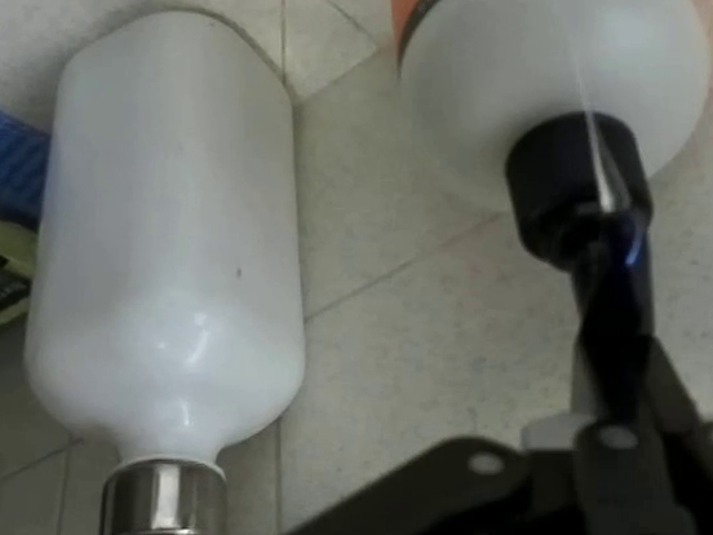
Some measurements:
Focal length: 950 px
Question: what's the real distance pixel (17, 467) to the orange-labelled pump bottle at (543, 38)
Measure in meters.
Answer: About 0.290m.

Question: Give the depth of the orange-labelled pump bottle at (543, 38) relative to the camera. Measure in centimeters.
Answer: About 18.4cm from the camera.

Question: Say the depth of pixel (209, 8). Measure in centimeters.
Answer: Pixel (209, 8) sits about 31.7cm away.

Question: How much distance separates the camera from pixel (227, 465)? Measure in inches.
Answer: 11.8in.

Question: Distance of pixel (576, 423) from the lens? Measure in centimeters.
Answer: Roughly 14.6cm from the viewpoint.

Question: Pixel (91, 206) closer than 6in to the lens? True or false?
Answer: false

